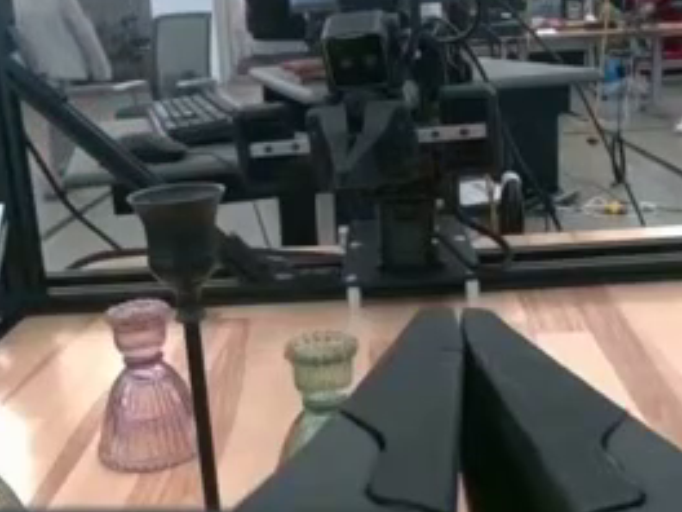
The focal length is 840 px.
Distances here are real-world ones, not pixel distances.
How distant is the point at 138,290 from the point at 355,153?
323mm

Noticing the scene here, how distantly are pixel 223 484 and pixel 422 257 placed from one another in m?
0.342

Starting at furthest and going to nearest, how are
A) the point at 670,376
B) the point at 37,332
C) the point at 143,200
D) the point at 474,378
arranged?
the point at 37,332 → the point at 670,376 → the point at 143,200 → the point at 474,378

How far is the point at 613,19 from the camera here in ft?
14.782

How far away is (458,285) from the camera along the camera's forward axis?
749 millimetres

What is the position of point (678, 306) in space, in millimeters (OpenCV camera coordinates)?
(285, 42, 700)

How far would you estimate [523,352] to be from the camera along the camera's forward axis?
88mm

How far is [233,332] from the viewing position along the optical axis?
71.6 centimetres

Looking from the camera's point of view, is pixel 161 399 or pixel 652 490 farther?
pixel 161 399

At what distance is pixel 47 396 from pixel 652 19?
4620 millimetres

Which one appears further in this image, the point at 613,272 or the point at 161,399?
the point at 613,272

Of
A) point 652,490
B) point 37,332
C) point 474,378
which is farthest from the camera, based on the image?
point 37,332

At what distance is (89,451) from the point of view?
1.771 ft

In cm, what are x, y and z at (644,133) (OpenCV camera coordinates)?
(165.0, -66.7, 445.5)

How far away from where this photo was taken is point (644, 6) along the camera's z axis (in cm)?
457.4

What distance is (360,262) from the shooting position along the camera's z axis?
0.794 m

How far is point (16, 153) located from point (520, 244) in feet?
1.616

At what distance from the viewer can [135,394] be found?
1.714ft

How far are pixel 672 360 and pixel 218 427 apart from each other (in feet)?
1.065

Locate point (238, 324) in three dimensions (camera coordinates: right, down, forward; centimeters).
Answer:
(-8.7, 5.8, 73.5)

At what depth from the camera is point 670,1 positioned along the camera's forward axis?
4.577 meters

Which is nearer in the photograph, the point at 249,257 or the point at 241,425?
the point at 241,425
